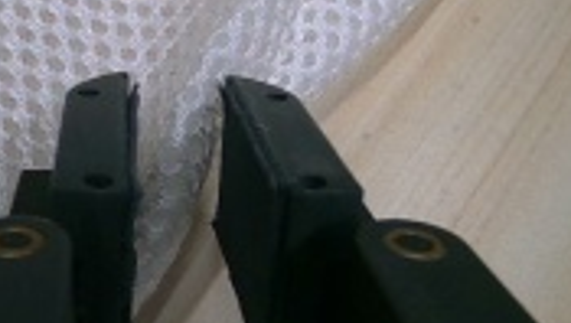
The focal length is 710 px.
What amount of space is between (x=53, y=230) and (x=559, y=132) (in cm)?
11.5

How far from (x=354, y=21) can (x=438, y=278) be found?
0.064 m

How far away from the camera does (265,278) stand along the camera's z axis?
0.270 feet

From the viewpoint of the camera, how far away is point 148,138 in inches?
4.15

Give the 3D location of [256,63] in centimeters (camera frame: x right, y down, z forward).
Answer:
(-0.5, -1.6, 11.4)

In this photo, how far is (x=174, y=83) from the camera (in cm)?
10.9

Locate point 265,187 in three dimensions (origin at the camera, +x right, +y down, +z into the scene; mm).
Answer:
(-2, 3, 81)

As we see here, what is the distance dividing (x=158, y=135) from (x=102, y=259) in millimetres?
31

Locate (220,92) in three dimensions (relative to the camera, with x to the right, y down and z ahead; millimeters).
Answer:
(-10, -11, 110)

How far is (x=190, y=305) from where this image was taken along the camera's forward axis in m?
0.113

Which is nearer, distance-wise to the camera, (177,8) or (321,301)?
(321,301)

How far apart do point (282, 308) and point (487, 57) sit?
9.1 centimetres

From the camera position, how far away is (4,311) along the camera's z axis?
60 millimetres

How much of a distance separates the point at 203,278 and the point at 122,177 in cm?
3.9

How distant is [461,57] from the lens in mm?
153

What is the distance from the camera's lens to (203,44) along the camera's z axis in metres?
0.112

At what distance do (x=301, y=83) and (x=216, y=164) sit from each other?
0.74 inches

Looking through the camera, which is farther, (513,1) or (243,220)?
(513,1)

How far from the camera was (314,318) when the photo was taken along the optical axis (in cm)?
8.3

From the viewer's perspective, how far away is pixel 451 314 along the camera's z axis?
2.63 inches
